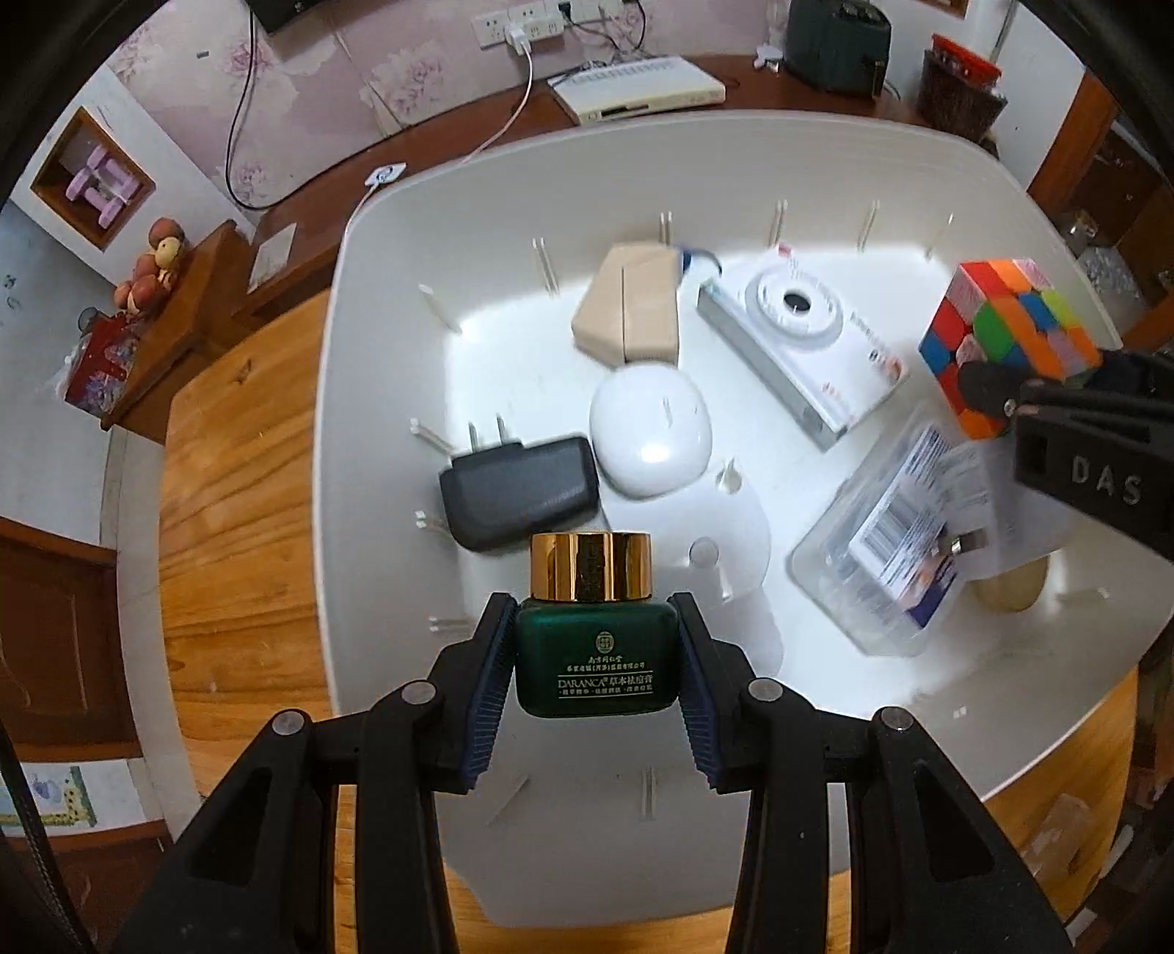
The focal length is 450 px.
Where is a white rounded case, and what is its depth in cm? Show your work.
Location: (649, 434)
Endpoints: (593, 446), (708, 411)
Span in the image = sqrt((708 - 593)^2 + (446 - 411)^2) = 120 px
Actual span ≈ 4.5 cm
Distance = focal length * actual span / span in the image = 450 * 4.5 / 120 = 16.9 cm
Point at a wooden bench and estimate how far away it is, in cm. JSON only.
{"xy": [235, 454], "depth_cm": 21.9}
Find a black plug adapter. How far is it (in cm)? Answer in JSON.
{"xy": [518, 492], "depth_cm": 15.9}
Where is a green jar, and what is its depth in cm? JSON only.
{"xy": [592, 661], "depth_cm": 8.8}
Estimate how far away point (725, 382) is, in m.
0.183
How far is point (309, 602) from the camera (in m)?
0.187
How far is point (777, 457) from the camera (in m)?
0.172
